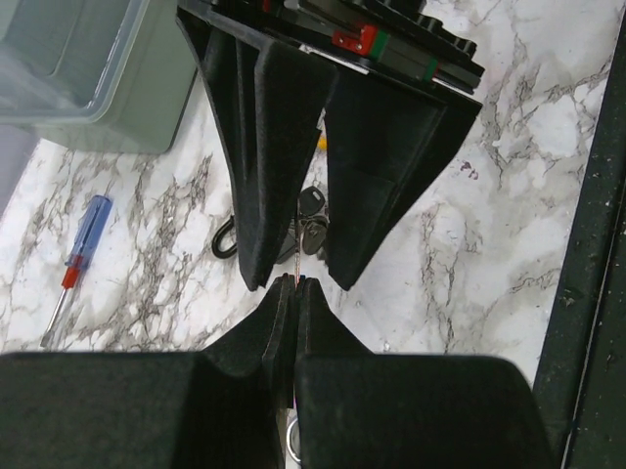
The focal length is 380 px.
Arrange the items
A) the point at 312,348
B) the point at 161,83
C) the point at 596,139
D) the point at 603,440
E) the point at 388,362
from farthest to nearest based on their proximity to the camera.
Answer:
the point at 161,83 → the point at 596,139 → the point at 603,440 → the point at 312,348 → the point at 388,362

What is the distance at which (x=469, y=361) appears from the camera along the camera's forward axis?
0.110ft

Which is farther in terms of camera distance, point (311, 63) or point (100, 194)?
point (100, 194)

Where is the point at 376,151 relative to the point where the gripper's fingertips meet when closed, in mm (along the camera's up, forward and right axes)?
(53, 1, 30)

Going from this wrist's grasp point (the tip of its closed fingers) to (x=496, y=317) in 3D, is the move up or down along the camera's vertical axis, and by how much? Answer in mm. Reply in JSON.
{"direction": "down", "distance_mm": 45}

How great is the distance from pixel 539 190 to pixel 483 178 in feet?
0.150

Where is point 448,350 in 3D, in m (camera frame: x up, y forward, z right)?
(-0.092, 0.316, 0.109)

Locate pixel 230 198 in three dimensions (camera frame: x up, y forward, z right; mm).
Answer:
(46, 431, -97)

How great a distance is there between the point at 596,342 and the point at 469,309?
91mm

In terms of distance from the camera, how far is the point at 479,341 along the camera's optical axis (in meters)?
0.310

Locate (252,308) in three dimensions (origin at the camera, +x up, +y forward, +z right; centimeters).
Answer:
(-7.0, 38.7, -6.4)

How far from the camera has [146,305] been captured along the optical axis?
0.433 metres

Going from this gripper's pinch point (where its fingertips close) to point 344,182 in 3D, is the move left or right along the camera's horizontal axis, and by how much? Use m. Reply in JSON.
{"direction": "right", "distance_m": 0.019}

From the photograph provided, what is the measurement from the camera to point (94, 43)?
0.366 meters

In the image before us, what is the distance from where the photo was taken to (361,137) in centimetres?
15.7

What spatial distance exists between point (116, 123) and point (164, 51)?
4.33 inches

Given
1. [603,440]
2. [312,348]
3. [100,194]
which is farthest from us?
[100,194]

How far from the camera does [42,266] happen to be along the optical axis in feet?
1.676

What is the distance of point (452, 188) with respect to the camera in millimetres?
349

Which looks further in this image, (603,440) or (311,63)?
(603,440)

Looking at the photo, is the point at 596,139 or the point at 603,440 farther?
the point at 596,139

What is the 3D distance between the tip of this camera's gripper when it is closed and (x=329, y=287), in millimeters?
218

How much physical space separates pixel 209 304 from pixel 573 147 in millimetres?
372

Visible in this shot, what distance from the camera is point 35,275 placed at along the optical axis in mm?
511

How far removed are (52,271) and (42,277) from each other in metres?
0.018

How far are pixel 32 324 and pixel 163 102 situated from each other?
333mm

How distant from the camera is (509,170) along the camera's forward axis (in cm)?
33.6
